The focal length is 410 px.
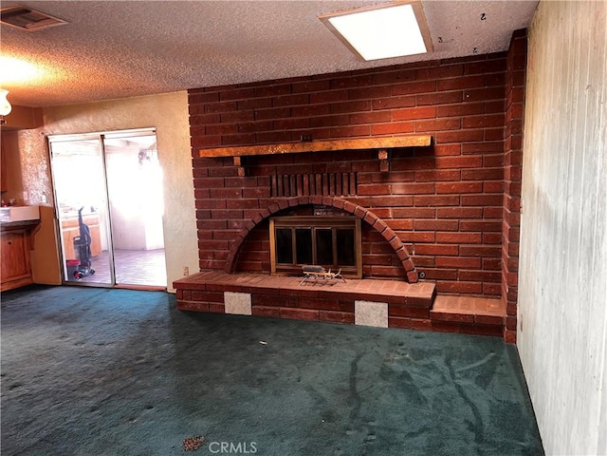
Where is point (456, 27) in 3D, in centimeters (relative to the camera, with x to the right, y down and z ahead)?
(98, -128, 262)

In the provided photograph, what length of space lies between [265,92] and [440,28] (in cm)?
179

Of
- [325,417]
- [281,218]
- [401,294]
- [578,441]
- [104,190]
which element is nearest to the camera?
[578,441]

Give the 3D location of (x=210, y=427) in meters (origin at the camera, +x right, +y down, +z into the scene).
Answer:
(-0.48, 1.03, 2.11)

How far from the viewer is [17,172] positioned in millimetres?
5285

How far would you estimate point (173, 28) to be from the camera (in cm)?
246

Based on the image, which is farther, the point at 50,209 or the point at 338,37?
the point at 50,209

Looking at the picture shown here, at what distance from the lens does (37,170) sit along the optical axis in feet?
17.0

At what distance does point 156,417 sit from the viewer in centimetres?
222

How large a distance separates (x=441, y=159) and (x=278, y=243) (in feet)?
5.62

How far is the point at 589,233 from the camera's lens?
1258 millimetres

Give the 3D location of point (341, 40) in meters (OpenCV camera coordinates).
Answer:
(0.24, -1.17, 2.57)

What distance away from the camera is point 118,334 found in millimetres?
3453

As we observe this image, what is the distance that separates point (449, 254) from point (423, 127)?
110 cm

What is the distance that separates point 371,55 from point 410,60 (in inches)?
21.2

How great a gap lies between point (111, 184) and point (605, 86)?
4.94 metres

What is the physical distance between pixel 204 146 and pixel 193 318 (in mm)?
1734

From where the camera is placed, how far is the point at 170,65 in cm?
328

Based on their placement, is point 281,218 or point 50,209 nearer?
point 281,218

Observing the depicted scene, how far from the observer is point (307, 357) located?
2.89m

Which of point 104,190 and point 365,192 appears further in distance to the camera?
point 104,190

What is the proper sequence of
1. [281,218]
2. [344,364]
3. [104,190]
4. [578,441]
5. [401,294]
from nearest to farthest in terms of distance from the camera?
[578,441] < [344,364] < [401,294] < [281,218] < [104,190]

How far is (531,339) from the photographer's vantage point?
7.37 feet
